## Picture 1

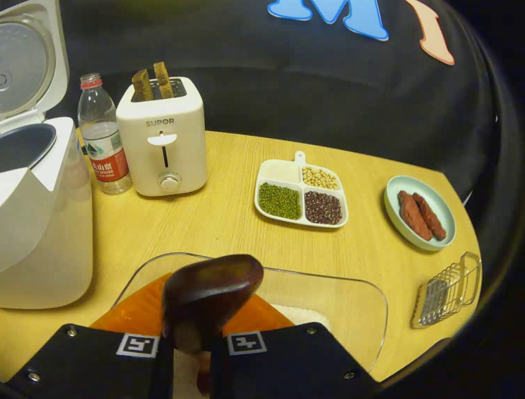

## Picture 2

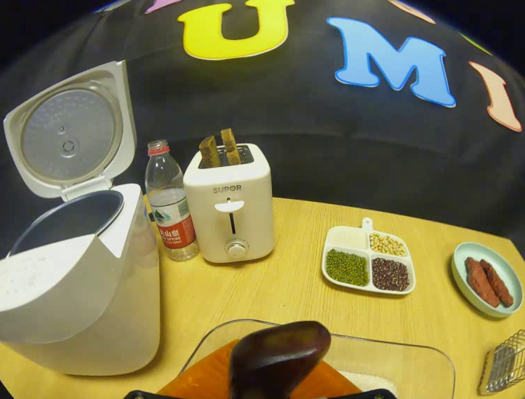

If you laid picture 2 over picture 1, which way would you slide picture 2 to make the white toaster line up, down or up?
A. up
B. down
A
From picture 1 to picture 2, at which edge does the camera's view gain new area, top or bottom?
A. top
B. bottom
A
